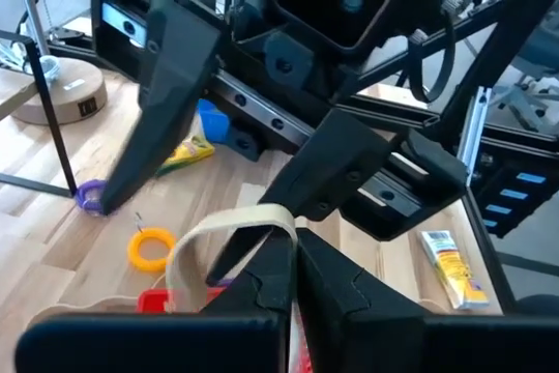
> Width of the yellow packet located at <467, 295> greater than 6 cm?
no
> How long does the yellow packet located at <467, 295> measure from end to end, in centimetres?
roughly 9.4 cm
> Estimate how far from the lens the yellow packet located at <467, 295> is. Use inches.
roughly 13.7 in
